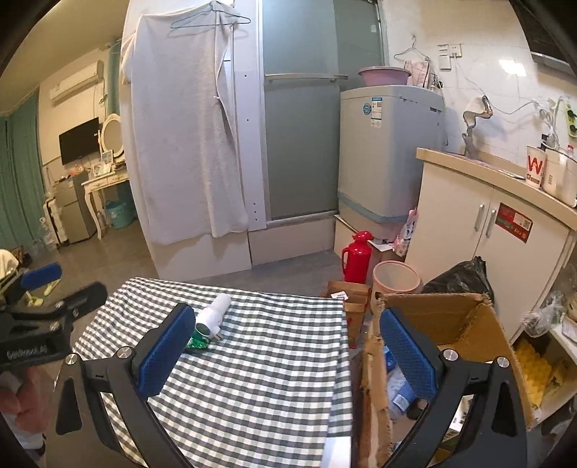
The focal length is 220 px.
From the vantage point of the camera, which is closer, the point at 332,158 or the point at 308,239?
the point at 332,158

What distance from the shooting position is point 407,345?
0.077m

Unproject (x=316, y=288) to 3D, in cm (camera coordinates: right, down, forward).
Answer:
(16.1, 26.4, 125.0)

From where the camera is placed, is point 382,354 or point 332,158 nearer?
point 382,354

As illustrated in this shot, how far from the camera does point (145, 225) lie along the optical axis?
1.052 m

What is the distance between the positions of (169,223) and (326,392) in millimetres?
1103

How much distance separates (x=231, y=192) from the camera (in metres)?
1.124

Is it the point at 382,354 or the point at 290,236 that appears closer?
the point at 382,354

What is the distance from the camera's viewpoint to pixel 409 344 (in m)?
0.075

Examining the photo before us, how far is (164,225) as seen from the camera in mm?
1059

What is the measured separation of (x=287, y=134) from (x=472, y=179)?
0.957 meters

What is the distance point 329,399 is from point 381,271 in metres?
0.838

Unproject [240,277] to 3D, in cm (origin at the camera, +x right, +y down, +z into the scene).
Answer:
(-29.7, 22.1, 135.6)

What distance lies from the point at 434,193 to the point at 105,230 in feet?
10.763

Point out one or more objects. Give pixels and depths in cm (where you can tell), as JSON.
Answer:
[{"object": "bottle", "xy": [215, 313], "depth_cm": 37.8}, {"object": "white cabinet", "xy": [487, 223]}, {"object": "cardboard box", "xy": [433, 310], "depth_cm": 31.2}, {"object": "washing machine", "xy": [390, 151], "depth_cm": 84.1}]

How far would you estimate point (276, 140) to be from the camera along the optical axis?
1149mm

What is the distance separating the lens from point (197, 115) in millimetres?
879

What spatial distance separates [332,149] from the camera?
1260mm
